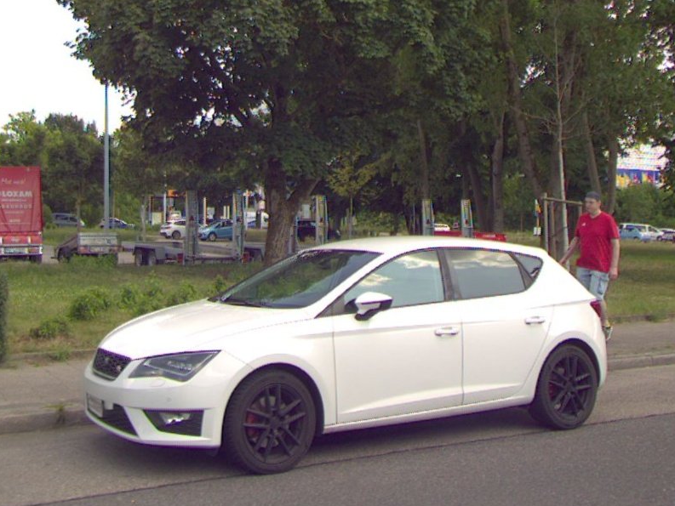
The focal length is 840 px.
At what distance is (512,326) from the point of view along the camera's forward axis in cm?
648

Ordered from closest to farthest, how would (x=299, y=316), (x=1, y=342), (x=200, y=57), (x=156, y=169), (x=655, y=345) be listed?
(x=299, y=316)
(x=1, y=342)
(x=655, y=345)
(x=200, y=57)
(x=156, y=169)

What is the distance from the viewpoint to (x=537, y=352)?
21.7ft

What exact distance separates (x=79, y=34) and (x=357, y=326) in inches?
643

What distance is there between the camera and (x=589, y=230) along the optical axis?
1131cm

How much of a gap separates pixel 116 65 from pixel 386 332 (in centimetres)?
1377

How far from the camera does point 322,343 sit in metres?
5.52

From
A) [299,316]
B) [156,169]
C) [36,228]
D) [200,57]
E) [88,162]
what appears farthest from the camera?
[88,162]

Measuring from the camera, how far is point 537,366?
658cm

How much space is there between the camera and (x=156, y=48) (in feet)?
49.5

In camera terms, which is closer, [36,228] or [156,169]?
[36,228]

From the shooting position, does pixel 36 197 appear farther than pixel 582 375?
Yes

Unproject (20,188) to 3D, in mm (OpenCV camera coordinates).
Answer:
(-7847, -1519, 19866)

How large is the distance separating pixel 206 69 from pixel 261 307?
13221mm

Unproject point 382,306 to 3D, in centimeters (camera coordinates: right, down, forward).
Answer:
(29, 35, 591)

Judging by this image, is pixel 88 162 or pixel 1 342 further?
pixel 88 162

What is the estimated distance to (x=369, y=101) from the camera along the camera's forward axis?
19661 millimetres

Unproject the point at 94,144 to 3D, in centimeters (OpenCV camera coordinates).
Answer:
(-1248, -534, 4150)

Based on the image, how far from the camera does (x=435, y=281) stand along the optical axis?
615cm

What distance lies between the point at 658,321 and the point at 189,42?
9.35 meters

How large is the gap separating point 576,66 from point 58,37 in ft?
46.3

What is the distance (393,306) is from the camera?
5.90 meters

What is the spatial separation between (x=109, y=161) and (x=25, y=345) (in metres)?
35.4
